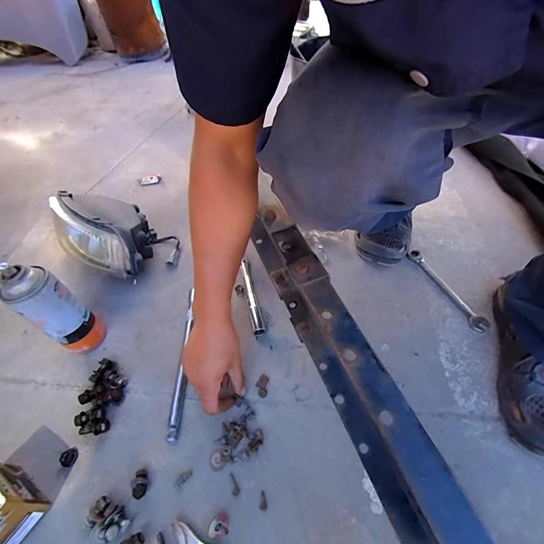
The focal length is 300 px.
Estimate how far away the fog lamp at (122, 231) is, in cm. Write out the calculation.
Edges: (48, 205), (180, 246)
Physical span across the view ≈ 28.4 cm
Span in the image = sqrt((180 - 48)^2 + (246 - 205)^2) = 138 px
Distance = focal length * physical span / span in the image = 300 * 28.4 / 138 = 61.7 cm
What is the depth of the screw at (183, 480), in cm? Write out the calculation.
Edges: (192, 469), (175, 488)
Physical span across the view ≈ 3.3 cm
Span in the image = sqrt((192 - 175)^2 + (488 - 469)^2) = 25 px
Distance = focal length * physical span / span in the image = 300 * 3.3 / 25 = 39.6 cm
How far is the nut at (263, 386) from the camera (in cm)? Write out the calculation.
Edges: (264, 373), (261, 397)
Physical span across the view ≈ 3.7 cm
Span in the image = sqrt((264 - 261)^2 + (397 - 373)^2) = 24 px
Distance = focal length * physical span / span in the image = 300 * 3.7 / 24 = 46.2 cm
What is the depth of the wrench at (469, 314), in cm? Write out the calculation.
Edges: (408, 252), (486, 330)
Physical span across the view ≈ 19.8 cm
Span in the image = sqrt((486 - 408)^2 + (330 - 252)^2) = 110 px
Distance = focal length * physical span / span in the image = 300 * 19.8 / 110 = 54.0 cm
